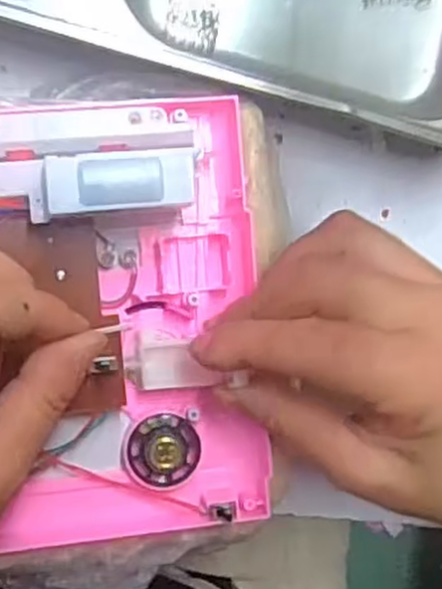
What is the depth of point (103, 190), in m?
0.236
